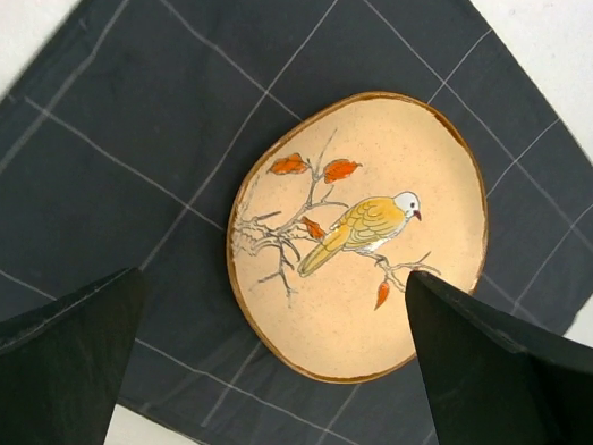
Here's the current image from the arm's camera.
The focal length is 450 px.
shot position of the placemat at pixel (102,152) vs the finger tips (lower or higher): higher
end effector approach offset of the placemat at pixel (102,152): 11.1 centimetres
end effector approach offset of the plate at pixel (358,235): 11.4 centimetres
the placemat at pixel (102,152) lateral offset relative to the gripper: left: 10.3 centimetres
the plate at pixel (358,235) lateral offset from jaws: right: 5.3 centimetres
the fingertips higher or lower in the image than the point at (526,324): higher
